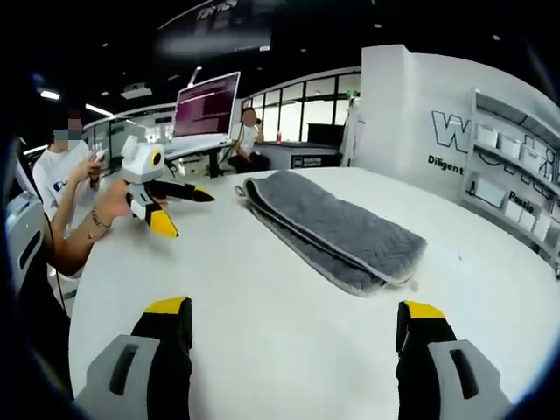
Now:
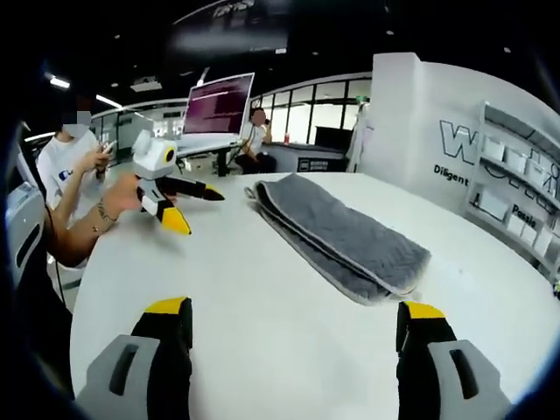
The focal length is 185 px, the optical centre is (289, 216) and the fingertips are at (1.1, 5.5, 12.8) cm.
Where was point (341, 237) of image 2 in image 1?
[334, 229]
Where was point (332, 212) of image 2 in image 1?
[323, 204]
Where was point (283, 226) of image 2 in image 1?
[273, 221]
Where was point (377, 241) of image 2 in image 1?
[369, 230]
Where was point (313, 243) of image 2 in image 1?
[304, 236]
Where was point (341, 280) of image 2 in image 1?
[333, 271]
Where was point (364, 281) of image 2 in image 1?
[358, 272]
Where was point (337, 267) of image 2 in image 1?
[328, 258]
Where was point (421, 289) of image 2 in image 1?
[417, 277]
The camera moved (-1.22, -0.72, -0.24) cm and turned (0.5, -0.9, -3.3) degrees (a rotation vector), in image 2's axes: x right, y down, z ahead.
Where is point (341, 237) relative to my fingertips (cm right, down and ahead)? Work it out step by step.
In image 1: (334, 229)
Lens distortion: small
Corrected for the turn = (334, 229) rotated by (-0.5, 0.9, 3.3) degrees = (336, 233)
Disparity in x = 336 - 341 = -5 px, too small to triangulate
Estimated depth ~ 28.2 cm
Right of the camera ~ 8.2 cm
Down from the camera ~ 3.3 cm
Offset = (right, down, depth) - fingertips = (8.2, 3.3, 28.2) - (1.1, 5.5, 12.8) = (7.1, -2.2, 15.4) cm
Between the fingers? no
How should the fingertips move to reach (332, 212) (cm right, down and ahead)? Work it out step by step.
In image 1: (323, 204)
Lens distortion: small
Corrected for the turn = (323, 204) rotated by (-0.5, 0.9, 3.3) degrees = (327, 208)
Disparity in x = 327 - 332 = -5 px, too small to triangulate
Estimated depth ~ 34.4 cm
Right of the camera = (x - centre x) * depth / focal length = (332 - 289) * 34.4 / 185 = 8.0 cm
Down from the camera = (y - centre y) * depth / focal length = (212 - 216) * 34.4 / 185 = -0.7 cm
Offset = (right, down, depth) - fingertips = (8.0, -0.7, 34.4) - (1.1, 5.5, 12.8) = (6.9, -6.2, 21.6) cm
Between the fingers? no
